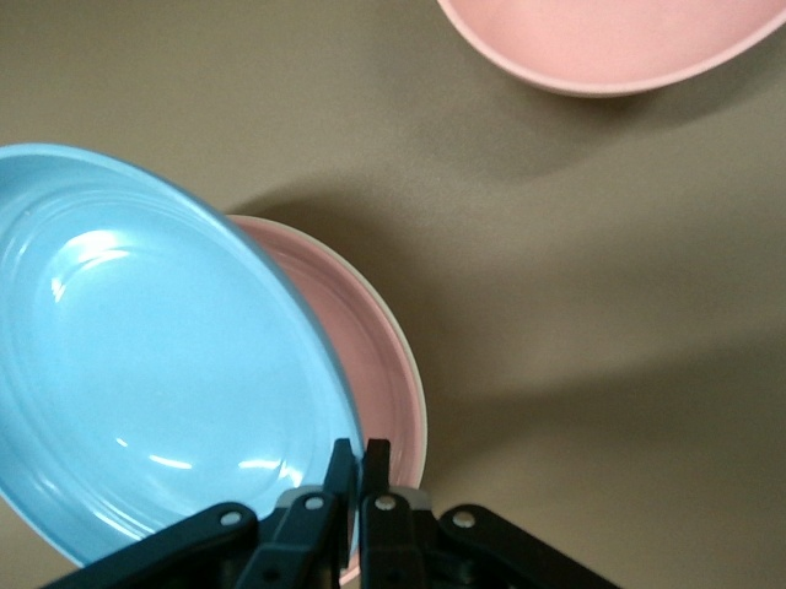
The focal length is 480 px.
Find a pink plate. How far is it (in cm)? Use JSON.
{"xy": [375, 357], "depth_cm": 20.7}
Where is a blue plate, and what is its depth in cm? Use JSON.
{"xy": [146, 357], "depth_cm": 16.6}
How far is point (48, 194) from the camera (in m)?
0.143
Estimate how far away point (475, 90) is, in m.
0.211
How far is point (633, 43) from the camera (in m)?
0.186
